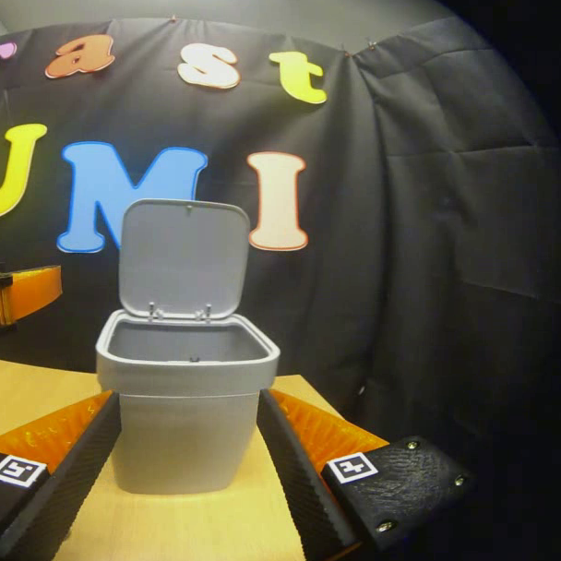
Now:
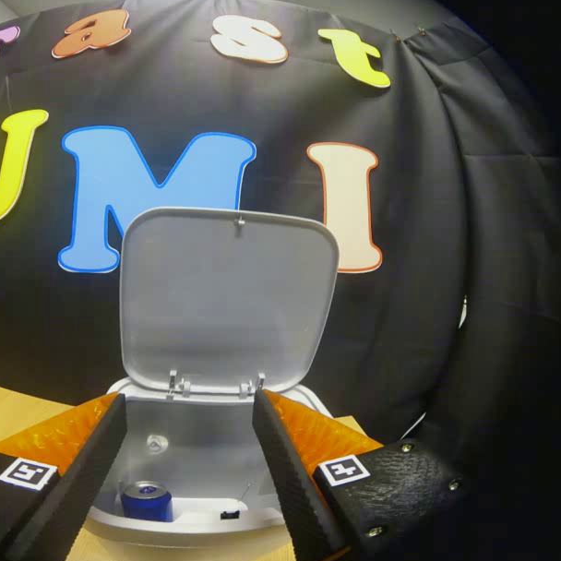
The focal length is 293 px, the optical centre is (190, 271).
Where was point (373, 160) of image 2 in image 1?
[301, 164]
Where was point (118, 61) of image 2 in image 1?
[103, 84]
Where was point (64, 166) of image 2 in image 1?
[62, 172]
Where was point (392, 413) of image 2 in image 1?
[336, 373]
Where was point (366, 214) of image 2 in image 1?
[293, 206]
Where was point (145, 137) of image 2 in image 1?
[125, 151]
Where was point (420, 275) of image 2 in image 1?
[344, 254]
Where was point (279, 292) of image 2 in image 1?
[215, 251]
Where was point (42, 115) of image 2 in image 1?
[41, 129]
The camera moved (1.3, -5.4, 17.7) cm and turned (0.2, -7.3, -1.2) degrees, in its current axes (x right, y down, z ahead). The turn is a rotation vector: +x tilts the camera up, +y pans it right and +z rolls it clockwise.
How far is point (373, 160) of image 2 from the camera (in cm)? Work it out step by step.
Match in image 1: (301, 164)
Lens distortion: too large to triangulate
Estimated depth ~ 49.7 cm
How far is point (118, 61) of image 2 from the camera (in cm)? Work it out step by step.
Match in image 1: (103, 84)
Lens distortion: too large to triangulate
Estimated depth ~ 47.3 cm
